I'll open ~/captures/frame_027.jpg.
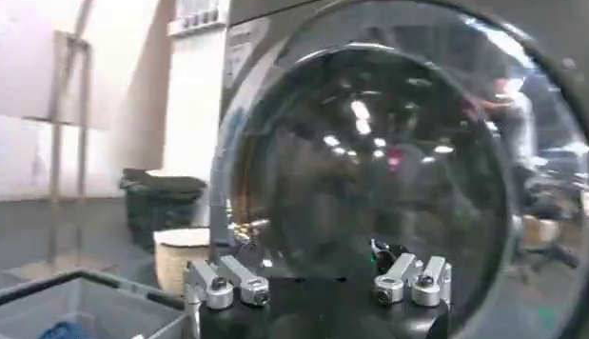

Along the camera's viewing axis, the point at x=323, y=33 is 47cm out.
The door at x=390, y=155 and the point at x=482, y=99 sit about 14cm from each other.
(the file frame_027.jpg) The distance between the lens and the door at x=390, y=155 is 46cm.
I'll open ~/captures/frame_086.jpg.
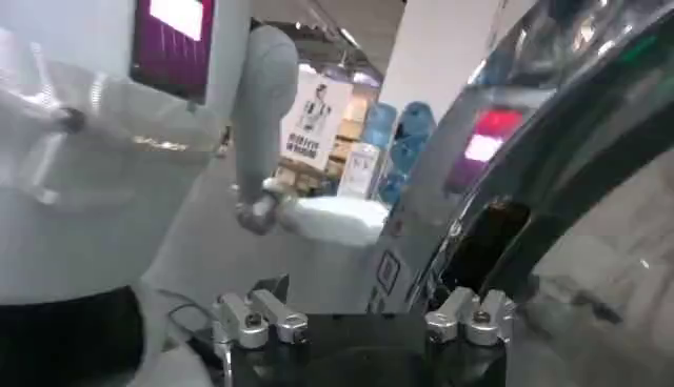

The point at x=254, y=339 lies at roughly 12cm from the camera.
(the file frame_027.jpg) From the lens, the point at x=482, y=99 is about 35cm away.
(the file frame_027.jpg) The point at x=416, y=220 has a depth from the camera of 44cm.
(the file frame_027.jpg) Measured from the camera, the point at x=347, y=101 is 49cm away.
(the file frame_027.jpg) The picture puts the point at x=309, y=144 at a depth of 55cm.
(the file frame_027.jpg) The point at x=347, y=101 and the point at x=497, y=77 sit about 20cm from each other.
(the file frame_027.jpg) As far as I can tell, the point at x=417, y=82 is 41cm from the camera.
